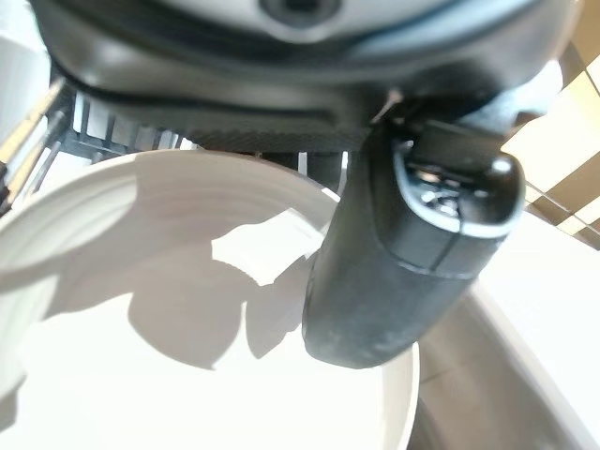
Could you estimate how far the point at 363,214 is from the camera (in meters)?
0.06

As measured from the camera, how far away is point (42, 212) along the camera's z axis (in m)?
0.10

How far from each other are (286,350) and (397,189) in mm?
113

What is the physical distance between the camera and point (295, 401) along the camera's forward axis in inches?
5.32

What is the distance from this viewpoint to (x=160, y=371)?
0.421 ft

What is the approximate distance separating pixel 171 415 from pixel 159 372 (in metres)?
0.02

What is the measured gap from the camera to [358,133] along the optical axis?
0.06 m

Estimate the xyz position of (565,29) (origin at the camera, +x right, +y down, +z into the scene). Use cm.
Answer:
(4.2, -3.5, 4.6)

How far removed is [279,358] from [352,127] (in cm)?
11.6

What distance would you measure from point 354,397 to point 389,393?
0.054 ft

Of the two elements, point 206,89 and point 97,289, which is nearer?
point 206,89

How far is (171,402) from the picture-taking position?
0.13m

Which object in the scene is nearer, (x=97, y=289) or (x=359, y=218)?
(x=359, y=218)

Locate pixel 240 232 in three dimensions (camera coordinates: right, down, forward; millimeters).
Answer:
(-34, -3, 135)

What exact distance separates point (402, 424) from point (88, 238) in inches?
6.05

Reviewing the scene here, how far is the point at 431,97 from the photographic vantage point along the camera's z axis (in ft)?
0.17

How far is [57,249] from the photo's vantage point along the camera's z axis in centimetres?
10.9

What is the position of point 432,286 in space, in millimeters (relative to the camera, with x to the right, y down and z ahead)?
(24, 9, 57)

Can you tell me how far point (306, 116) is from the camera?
5.7 centimetres

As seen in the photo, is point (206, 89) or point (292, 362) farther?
point (292, 362)
